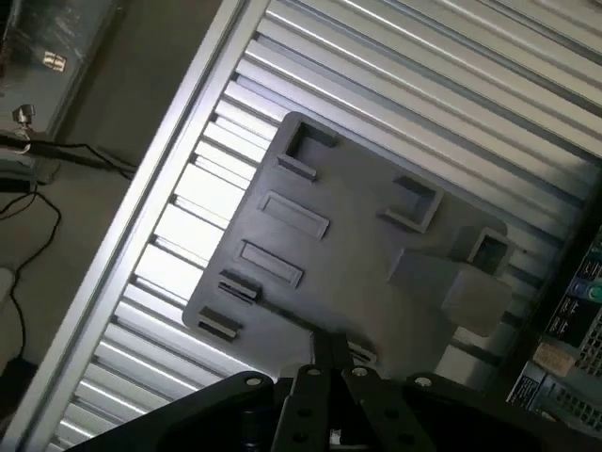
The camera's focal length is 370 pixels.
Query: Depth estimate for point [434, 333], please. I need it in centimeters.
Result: 32.0
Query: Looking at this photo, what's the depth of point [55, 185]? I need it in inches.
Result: 46.7
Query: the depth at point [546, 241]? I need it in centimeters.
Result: 32.6
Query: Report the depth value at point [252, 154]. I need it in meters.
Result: 0.324
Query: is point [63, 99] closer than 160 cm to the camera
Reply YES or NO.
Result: YES
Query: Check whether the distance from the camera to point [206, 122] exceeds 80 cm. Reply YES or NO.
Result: NO
